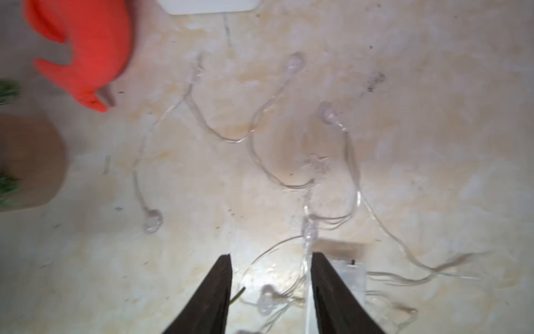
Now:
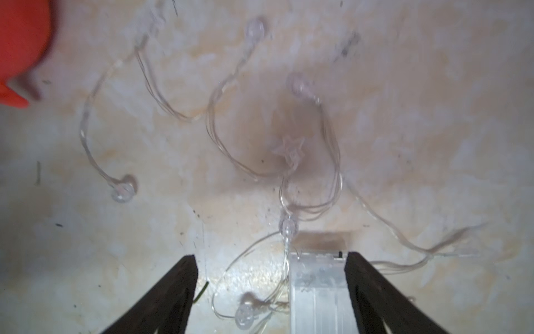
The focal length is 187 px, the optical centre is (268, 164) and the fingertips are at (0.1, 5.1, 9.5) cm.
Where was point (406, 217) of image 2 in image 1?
[415, 237]
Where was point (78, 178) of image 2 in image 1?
[137, 172]
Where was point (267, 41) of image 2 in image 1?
[303, 73]
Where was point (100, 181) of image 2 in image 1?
[154, 176]
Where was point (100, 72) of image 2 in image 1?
[163, 88]
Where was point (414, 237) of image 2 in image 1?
[421, 255]
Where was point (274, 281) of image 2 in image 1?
[292, 278]
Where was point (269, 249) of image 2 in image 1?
[291, 250]
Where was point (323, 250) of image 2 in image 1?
[338, 256]
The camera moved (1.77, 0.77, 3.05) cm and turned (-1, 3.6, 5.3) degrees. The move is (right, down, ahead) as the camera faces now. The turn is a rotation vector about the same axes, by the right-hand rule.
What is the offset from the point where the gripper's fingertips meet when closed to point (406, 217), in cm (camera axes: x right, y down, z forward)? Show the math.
In image 1: (415, 237)
Lens distortion: small
Corrected for the turn = (415, 237) rotated by (1, -3.6, -5.3) degrees = (402, 217)
Parallax in x = 402 − 406 = -4 px, too small to triangulate
Depth ≈ 15.7 cm
Right of the camera ≈ 11.6 cm
Down from the camera ≈ 4.2 cm
From the fingertips = (right, down, depth) − fingertips = (11.6, 4.2, 15.7) − (0.1, 5.1, 9.5) = (11.5, -0.9, 6.2) cm
Between the fingers? no
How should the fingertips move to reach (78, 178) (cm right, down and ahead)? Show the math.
In image 1: (137, 172)
Lens distortion: small
Corrected for the turn = (137, 172) rotated by (1, -3.6, -5.3) degrees = (120, 182)
Parallax in x = 120 − 78 = 42 px
Pixels from centre = 120 − 268 = -148 px
Depth = (focal length × move right − pixels from centre × move ahead) ÷ parallax = (187 × 1.77 − (-148) × 3.05) ÷ 42 = (330.99 − (-451.4)) ÷ 42 = 782.39 ÷ 42 = 18.6 cm
Right of the camera = (x − centre x) × depth ÷ focal length = (78 − 268) × 18.6 ÷ 187 = -18.9 cm
Down from the camera = (y − centre y) × depth ÷ focal length = (178 − 164) × 18.6 ÷ 187 = 1.4 cm
From the fingertips = (right, down, depth) − fingertips = (-18.9, 1.4, 18.6) − (0.1, 5.1, 9.5) = (-19.0, -3.7, 9.1) cm
Between the fingers? no
